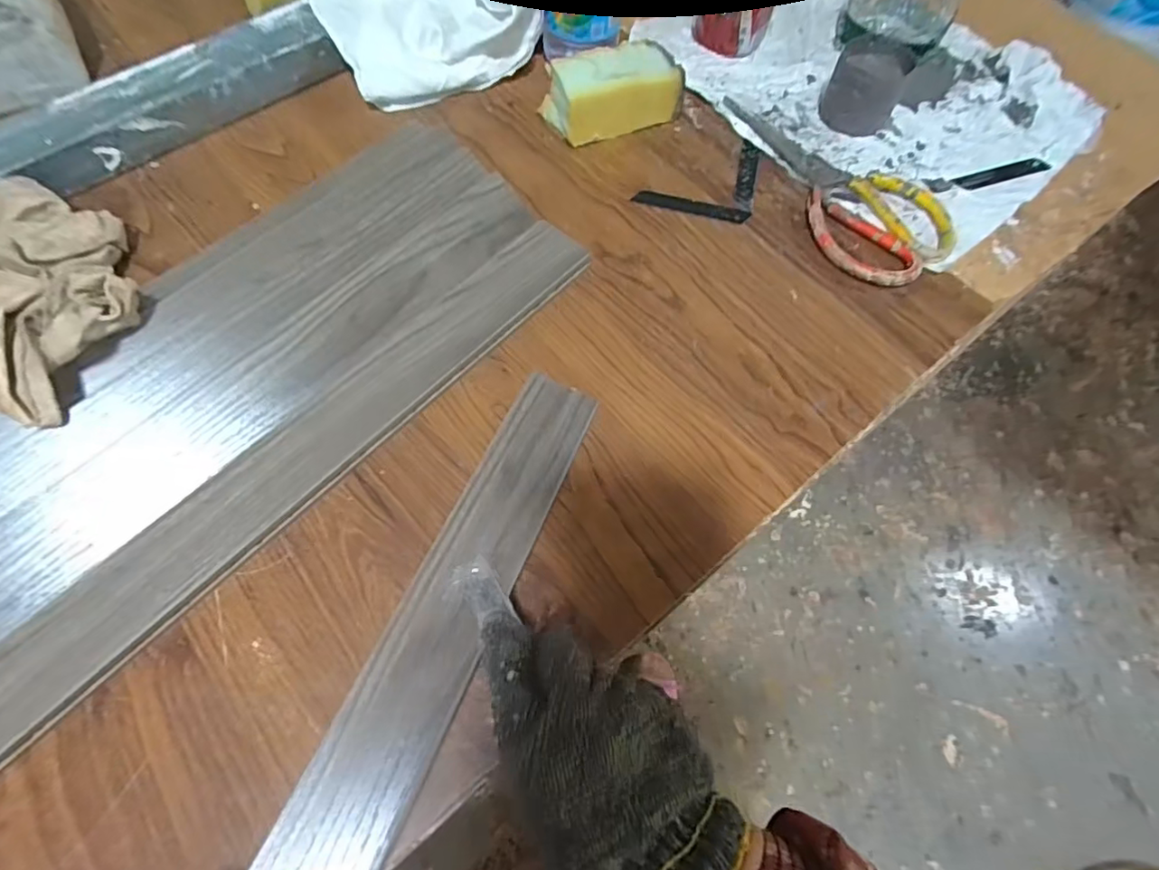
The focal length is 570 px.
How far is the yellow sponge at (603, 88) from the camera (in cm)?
51.0
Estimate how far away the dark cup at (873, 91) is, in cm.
52.8
